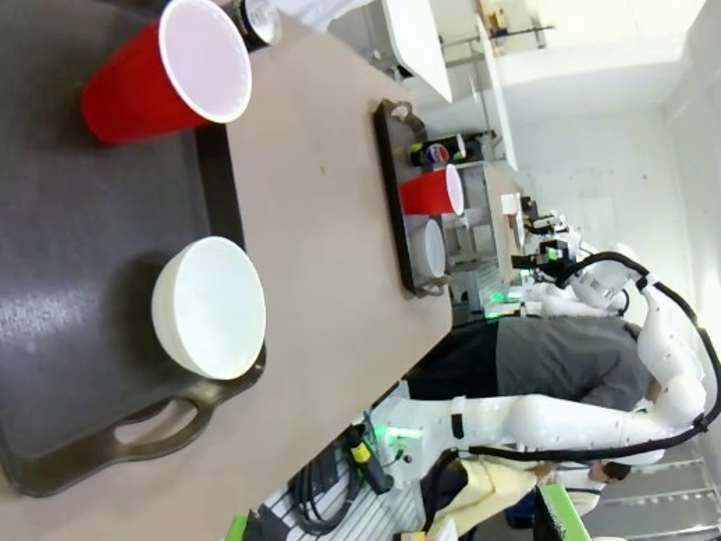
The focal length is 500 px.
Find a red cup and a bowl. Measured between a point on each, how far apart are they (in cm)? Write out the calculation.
Red cup: at (160, 96), depth: about 27.1 cm
Bowl: at (209, 312), depth: about 39.3 cm
Offset in the image plane: about 13.0 cm
Depth offset = 39.3 - 27.1 = 12.2 cm
Straight-line distance = sqrt(offset in the image plane^2 + depth offset^2) = sqrt(13.0^2 + 12.2^2) = 17.8 cm
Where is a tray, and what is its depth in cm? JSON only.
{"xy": [67, 224], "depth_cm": 31.1}
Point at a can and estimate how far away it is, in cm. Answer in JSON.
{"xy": [254, 13], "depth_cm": 44.0}
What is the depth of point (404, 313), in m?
0.934
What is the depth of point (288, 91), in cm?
62.3
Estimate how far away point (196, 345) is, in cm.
37.4
